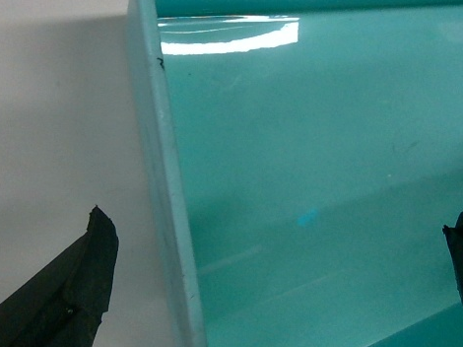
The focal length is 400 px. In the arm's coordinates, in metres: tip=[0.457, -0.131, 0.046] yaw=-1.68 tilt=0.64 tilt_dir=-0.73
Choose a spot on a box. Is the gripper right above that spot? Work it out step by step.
Box: pixel (344, 59)
Going straight down, the gripper lands at: (185, 185)
Gap right in the picture ≈ 0.092 m
Gap up in the picture ≈ 0.065 m
Picture right, in the arm's axes = (cos(yaw), sin(yaw)) = (cos(-1.68), sin(-1.68)) = (-0.109, -0.994)
Picture up, in the arm's axes = (-sin(yaw), cos(yaw)) = (0.994, -0.109)
Move = gap right × picture right + gap up × picture up = 0.092 × (-0.109, -0.994) + 0.065 × (0.994, -0.109) = (0.055, -0.099) m
Goal = tip + move = (0.457, -0.131) + (0.055, -0.099) = (0.512, -0.230) m
Distance to move = √(0.055² + (-0.099)²) = 0.113 m
Lined up (within 0.02 m)? 0.113 ≥ 0.02, so no
